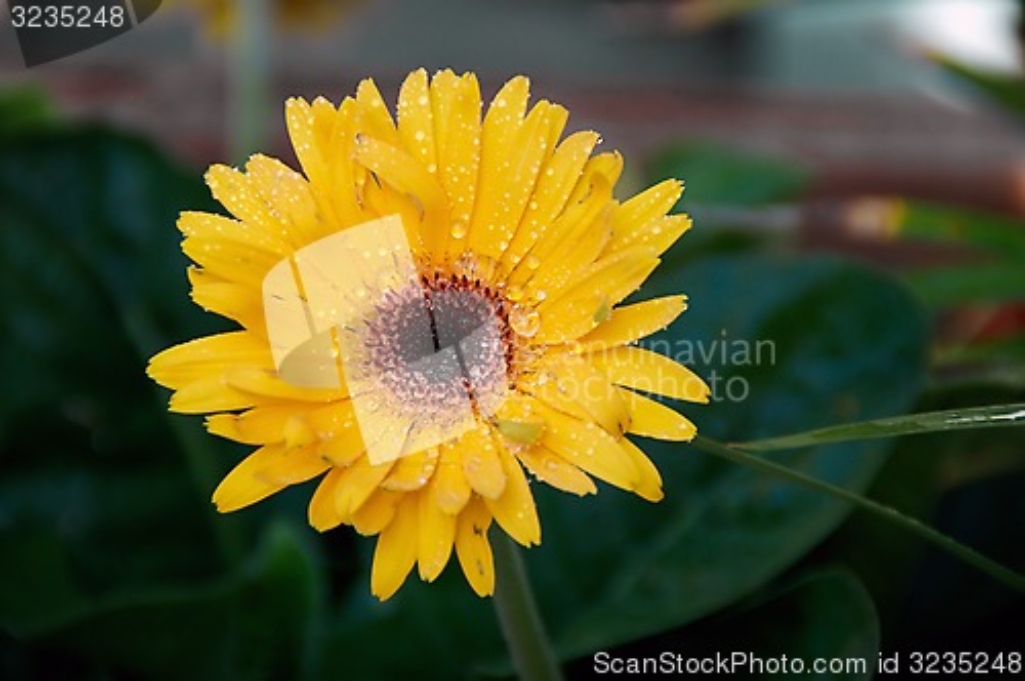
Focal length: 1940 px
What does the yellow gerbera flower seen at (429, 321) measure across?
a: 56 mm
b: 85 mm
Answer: b
